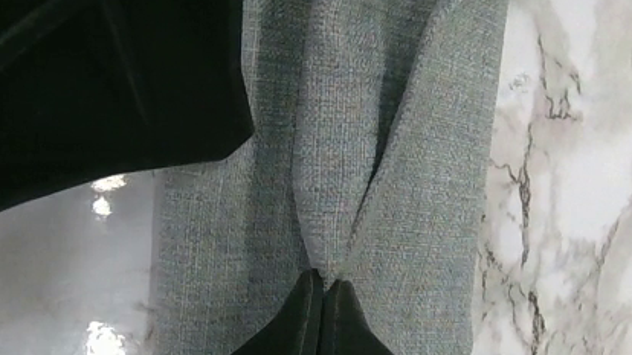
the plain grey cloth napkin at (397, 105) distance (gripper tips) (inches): 2
